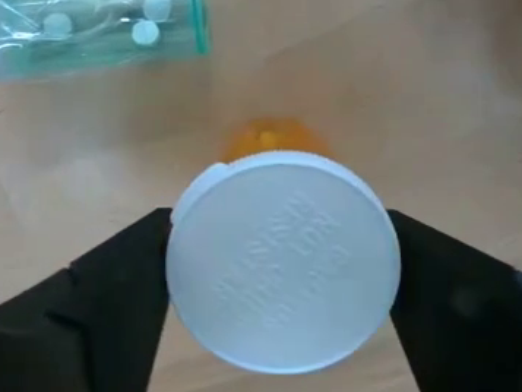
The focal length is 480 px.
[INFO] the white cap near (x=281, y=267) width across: 4.5 cm
